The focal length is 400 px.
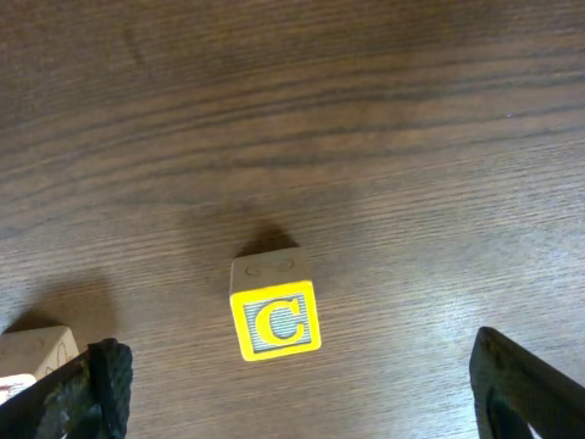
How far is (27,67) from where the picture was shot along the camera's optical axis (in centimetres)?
13.5

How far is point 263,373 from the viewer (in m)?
0.186

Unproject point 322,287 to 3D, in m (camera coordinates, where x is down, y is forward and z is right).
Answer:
(0.030, 0.174, 0.013)

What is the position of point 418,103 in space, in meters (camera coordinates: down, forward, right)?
(-0.045, 0.152, 0.048)

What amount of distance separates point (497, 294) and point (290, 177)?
4.45 inches

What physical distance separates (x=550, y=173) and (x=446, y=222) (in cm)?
4.8

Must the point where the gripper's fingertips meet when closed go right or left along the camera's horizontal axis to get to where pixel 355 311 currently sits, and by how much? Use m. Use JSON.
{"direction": "right", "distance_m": 0.030}

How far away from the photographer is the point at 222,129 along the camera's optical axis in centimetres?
14.8

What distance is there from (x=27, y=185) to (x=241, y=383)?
0.409 ft

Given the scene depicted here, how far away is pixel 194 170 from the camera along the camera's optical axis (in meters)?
0.152

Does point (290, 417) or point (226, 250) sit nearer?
point (226, 250)

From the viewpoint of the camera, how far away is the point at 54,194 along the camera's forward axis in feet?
0.491

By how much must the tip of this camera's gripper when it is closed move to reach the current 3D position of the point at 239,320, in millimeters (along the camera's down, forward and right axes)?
(2, 47, -17)

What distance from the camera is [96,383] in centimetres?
8.1

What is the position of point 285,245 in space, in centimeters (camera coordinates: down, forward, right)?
(1.1, 16.7, -0.3)

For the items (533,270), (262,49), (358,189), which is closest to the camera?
(262,49)

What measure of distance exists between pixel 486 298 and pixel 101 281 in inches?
6.77

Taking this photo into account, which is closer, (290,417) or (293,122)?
(293,122)

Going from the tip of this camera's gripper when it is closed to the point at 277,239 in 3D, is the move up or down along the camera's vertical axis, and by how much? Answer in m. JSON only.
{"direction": "up", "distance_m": 0.025}

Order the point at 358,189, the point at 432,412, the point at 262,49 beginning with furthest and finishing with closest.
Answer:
the point at 432,412
the point at 358,189
the point at 262,49

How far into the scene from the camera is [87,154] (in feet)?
0.479

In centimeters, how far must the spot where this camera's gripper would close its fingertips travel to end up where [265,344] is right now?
5.3

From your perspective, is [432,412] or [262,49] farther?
[432,412]

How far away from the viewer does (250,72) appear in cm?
14.3

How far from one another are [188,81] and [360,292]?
112 millimetres

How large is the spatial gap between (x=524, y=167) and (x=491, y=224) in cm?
2.7

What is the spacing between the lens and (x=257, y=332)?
0.144 metres
